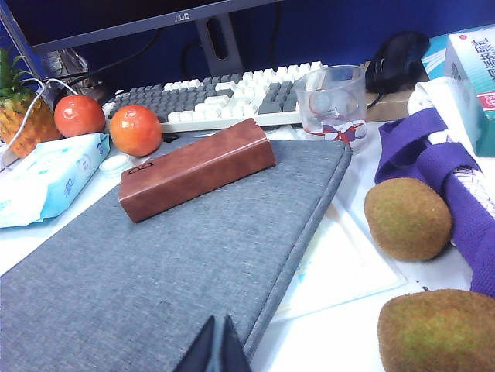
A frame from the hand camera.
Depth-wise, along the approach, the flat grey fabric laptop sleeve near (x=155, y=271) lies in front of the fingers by 14.7 cm.
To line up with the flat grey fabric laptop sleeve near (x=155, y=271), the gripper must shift left.
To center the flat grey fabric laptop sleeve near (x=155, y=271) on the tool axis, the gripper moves 7.3 cm to the left and 13.1 cm down.
